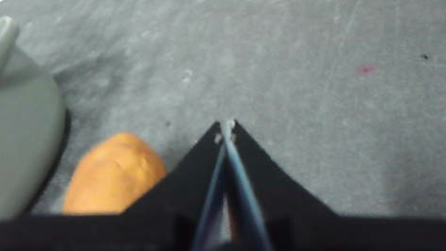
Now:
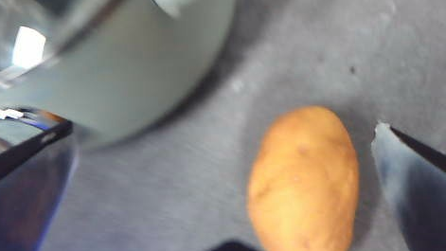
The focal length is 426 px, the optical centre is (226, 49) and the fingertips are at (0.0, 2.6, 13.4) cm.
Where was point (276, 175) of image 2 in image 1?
[79, 184]
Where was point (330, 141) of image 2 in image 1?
[122, 145]
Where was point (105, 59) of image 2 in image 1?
out of view
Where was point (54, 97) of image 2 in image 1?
out of view
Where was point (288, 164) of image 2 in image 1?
[86, 173]
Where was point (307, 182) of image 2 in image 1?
[100, 176]
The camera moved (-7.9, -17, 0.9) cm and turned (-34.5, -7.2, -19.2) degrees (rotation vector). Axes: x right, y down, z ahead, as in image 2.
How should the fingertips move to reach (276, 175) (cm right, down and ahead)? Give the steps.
Match in image 1: (79, 184)
Lens distortion: small
With the camera's turn undone = (79, 184) rotated by (34.5, 7.2, 19.2) degrees = (142, -124)
Disparity in y = -124 - 175 = -299 px
Pixels from centre = -124 - 49 = -173 px
Depth = (focal length * move down - pixels from centre * move ahead) / disparity = (426 * (-17) - (-173) * 0.9) / (-299) = (-7242 - (-155.7)) / (-299) = -7086.3 / (-299) = 23.7 cm
Right of the camera = (x - centre x) * depth / focal length = (276 - 226) * 23.7 / 426 = 2.8 cm
Down from the camera = (y - centre y) * depth / focal length = (175 - 49) * 23.7 / 426 = 7.0 cm
Offset = (right, down, depth) - fingertips = (2.8, 7.0, 23.7) - (0.0, 2.6, 13.4) = (2.8, 4.4, 10.3) cm
Would closing now pinch that exact spot? no
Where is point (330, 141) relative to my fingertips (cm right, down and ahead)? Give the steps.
Match in image 1: (122, 145)
Lens distortion: small
With the camera's turn undone = (122, 145) rotated by (34.5, 7.2, 19.2) degrees = (191, -150)
Disparity in y = -150 - 141 = -291 px
Pixels from centre = -150 - 49 = -199 px
Depth = (focal length * move down - pixels from centre * move ahead) / disparity = (426 * (-17) - (-199) * 0.9) / (-291) = (-7242 - (-179.1)) / (-291) = -7062.9 / (-291) = 24.3 cm
Right of the camera = (x - centre x) * depth / focal length = (330 - 226) * 24.3 / 426 = 5.9 cm
Down from the camera = (y - centre y) * depth / focal length = (141 - 49) * 24.3 / 426 = 5.2 cm
Offset = (right, down, depth) - fingertips = (5.9, 5.2, 24.3) - (0.0, 2.6, 13.4) = (5.9, 2.6, 10.9) cm
Would closing now pinch that exact spot? no
